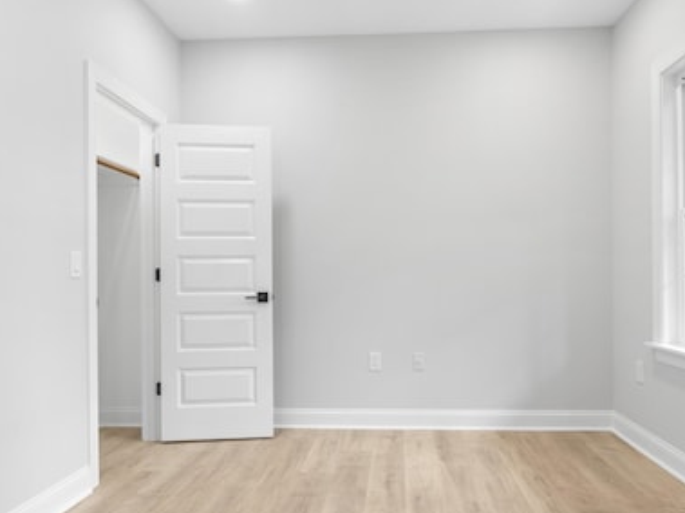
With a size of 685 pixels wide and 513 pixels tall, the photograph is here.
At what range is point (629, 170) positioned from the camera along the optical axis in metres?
3.73

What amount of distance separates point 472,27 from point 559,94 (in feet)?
2.48

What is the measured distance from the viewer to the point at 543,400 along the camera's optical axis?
403 centimetres

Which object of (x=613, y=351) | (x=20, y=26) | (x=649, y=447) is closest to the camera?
(x=20, y=26)

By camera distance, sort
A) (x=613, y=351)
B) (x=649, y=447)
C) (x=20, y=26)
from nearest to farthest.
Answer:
1. (x=20, y=26)
2. (x=649, y=447)
3. (x=613, y=351)

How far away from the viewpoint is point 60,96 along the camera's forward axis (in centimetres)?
281

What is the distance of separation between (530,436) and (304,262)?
193 cm

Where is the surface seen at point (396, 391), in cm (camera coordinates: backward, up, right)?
(-412, -95, 38)

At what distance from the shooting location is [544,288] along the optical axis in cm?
406

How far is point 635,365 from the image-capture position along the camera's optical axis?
3.59 m

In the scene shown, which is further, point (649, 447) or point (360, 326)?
point (360, 326)

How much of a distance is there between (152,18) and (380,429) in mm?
3083

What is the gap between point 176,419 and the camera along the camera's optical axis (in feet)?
12.5

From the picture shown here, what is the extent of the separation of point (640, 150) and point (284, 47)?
248cm

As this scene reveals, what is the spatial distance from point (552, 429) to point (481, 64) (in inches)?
101

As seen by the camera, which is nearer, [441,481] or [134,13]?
[441,481]

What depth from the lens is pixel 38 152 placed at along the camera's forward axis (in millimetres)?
2642

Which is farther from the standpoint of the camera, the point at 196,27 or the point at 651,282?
the point at 196,27

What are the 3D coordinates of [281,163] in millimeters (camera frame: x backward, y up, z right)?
(-4247, 654, -429)

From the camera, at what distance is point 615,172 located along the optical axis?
396 cm

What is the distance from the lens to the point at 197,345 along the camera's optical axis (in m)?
3.87

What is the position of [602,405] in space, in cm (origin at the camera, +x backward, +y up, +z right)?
(-398, -103, 179)

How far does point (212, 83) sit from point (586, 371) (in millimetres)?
3316
